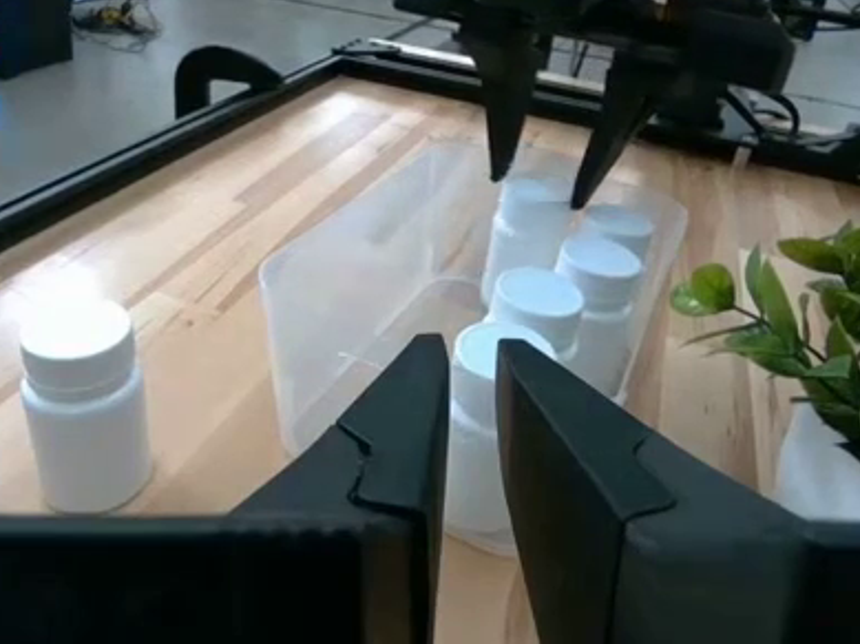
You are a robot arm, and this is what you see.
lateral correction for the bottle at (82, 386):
left
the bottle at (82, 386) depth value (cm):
23
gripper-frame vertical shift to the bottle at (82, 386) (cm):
down: 7
